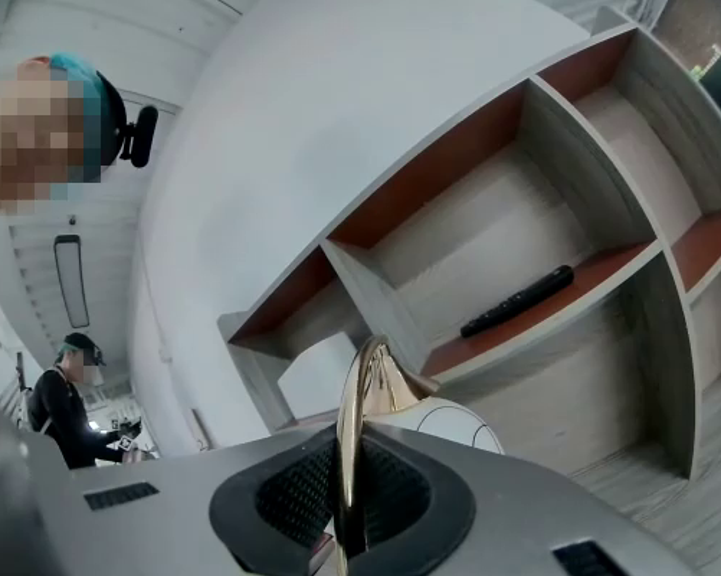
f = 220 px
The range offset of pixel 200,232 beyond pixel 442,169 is 44 cm.
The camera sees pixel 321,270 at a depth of 36 cm.
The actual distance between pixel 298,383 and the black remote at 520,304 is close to 35 cm.
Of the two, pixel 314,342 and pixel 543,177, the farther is pixel 314,342.
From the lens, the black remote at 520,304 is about 22 cm away.
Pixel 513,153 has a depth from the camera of 27 cm.
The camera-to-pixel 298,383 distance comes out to 34 cm.
